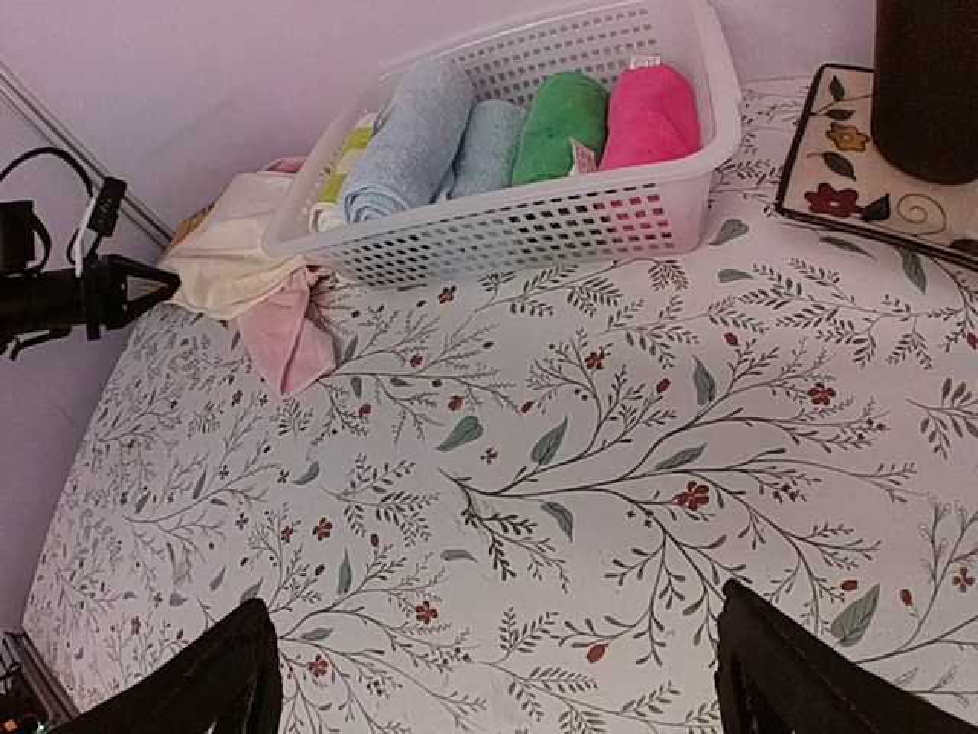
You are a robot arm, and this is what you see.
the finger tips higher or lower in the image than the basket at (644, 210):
lower
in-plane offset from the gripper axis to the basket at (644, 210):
right 85 mm, up 48 mm
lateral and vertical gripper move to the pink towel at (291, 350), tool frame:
left 178 mm, down 89 mm
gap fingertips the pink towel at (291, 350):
395 mm
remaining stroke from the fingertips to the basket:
223 mm
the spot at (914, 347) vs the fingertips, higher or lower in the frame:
higher
